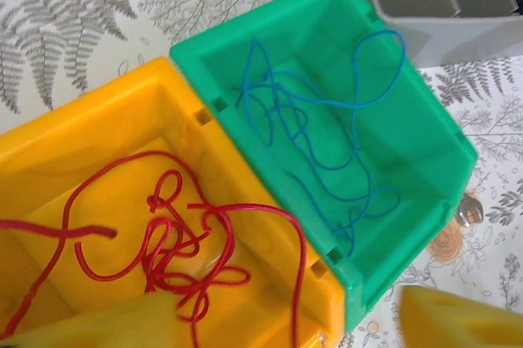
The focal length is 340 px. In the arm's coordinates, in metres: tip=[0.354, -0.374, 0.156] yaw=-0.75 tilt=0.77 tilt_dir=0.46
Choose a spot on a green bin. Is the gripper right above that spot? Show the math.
Green bin: at (431, 121)
Spot straight below the gripper: (219, 287)
Gap right in the picture: about 0.114 m
Gap up in the picture: about 0.096 m
Picture right, in the arm's axes = (cos(yaw), sin(yaw)) = (cos(-0.75), sin(-0.75)) = (0.732, -0.682)
Picture up, in the arm's axes = (-sin(yaw), cos(yaw)) = (0.682, 0.732)
Move = gap right * picture right + gap up * picture up = 0.114 * (0.732, -0.682) + 0.096 * (0.682, 0.732) = (0.149, -0.007) m
New position = tip + move = (0.354, -0.374) + (0.149, -0.007) = (0.503, -0.381) m
Length of the move = sqrt(0.149^2 + (-0.007)^2) = 0.149 m
Lined up (within 0.02 m)? 0.149 >= 0.02, so no
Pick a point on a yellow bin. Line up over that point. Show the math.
Yellow bin: at (52, 156)
Spot straight below the gripper: (219, 287)
Gap right in the picture: about -0.084 m
Gap up in the picture: about 0.059 m
Picture right, in the arm's axes = (cos(yaw), sin(yaw)) = (cos(-0.75), sin(-0.75)) = (0.732, -0.682)
Picture up, in the arm's axes = (-sin(yaw), cos(yaw)) = (0.682, 0.732)
Move = gap right * picture right + gap up * picture up = -0.084 * (0.732, -0.682) + 0.059 * (0.682, 0.732) = (-0.021, 0.100) m
New position = tip + move = (0.354, -0.374) + (-0.021, 0.100) = (0.333, -0.274) m
Length of the move = sqrt((-0.021)^2 + 0.100^2) = 0.102 m
Already lined up (within 0.02 m)? 0.102 >= 0.02, so no
